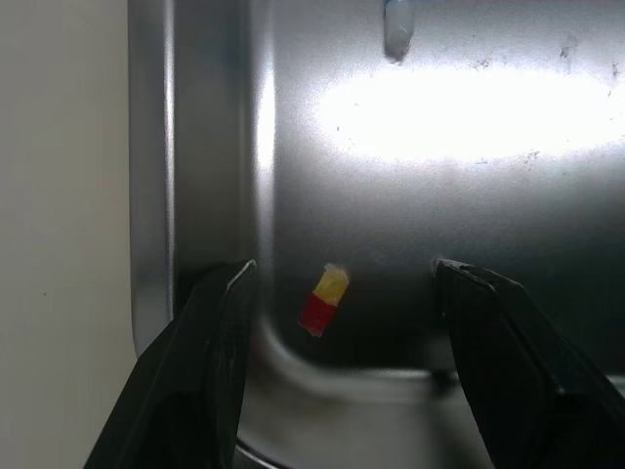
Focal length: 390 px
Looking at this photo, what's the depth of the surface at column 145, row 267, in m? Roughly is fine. 0.08
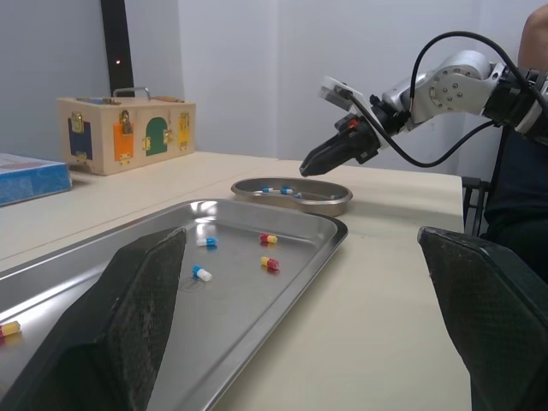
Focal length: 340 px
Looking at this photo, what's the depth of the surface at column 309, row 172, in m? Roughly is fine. 0.46
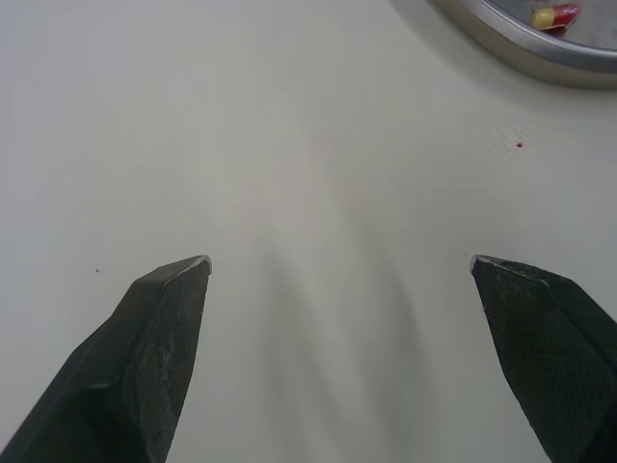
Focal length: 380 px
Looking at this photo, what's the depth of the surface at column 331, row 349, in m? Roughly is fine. 0.14
